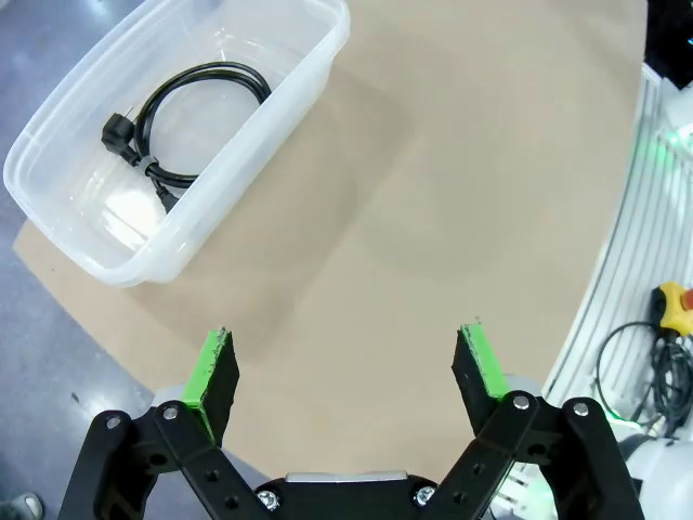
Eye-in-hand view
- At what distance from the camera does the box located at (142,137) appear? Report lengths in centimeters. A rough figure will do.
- 36cm
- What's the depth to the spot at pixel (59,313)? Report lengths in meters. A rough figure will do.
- 1.16m
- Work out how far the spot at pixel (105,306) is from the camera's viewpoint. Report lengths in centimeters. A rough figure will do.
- 35cm
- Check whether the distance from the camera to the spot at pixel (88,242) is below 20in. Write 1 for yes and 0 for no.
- 1
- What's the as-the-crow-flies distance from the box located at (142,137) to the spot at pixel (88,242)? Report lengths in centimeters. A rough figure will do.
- 13cm
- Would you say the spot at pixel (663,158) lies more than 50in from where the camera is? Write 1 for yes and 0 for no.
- 0
